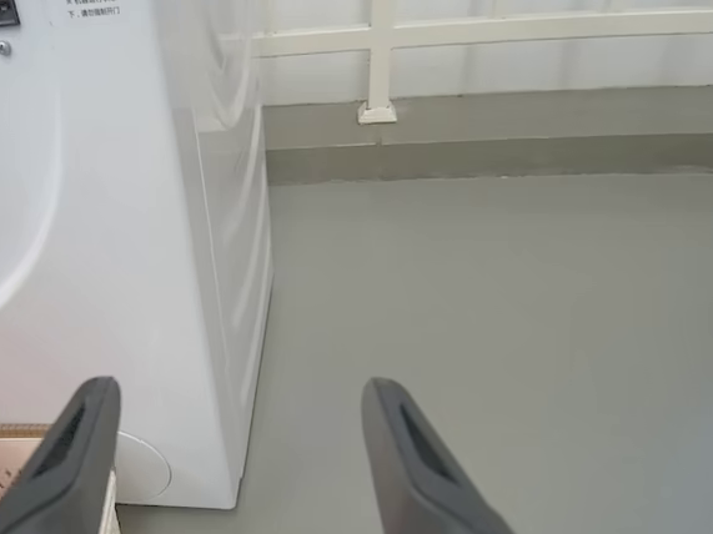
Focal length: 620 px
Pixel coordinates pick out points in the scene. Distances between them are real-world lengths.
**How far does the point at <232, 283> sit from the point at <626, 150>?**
Roughly 0.944 m

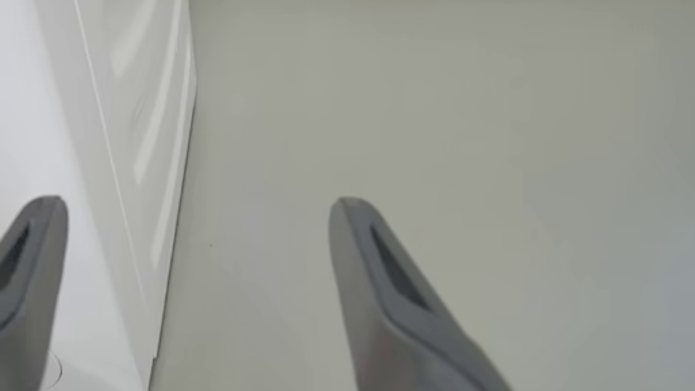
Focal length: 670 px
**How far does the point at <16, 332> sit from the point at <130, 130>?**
Roughly 0.387 m

